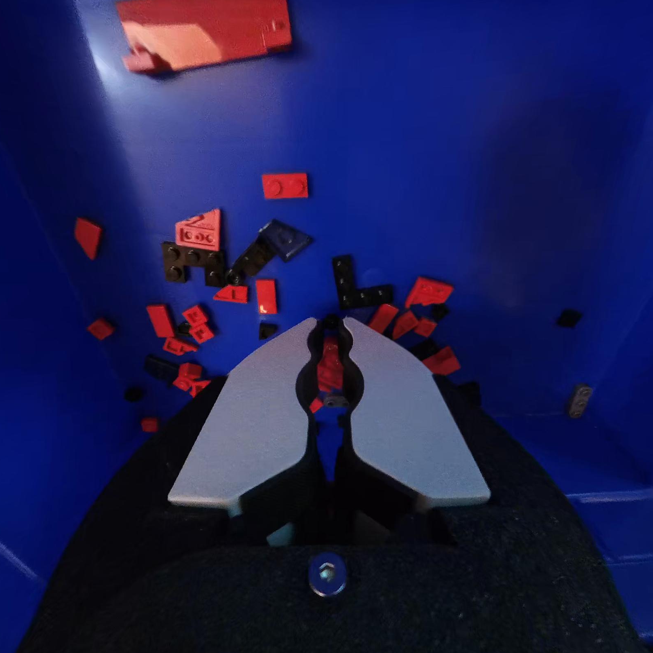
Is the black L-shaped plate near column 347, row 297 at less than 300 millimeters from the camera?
Yes
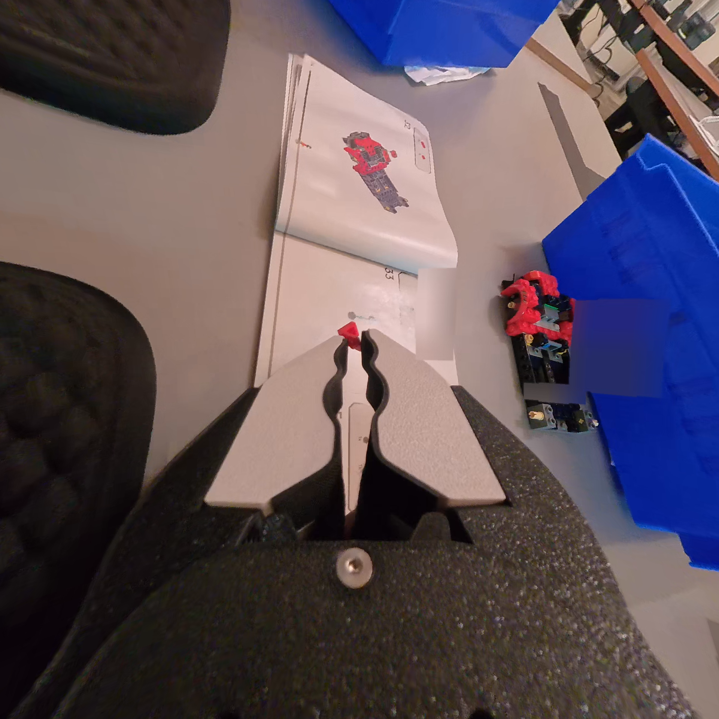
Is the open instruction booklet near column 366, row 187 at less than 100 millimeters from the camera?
No
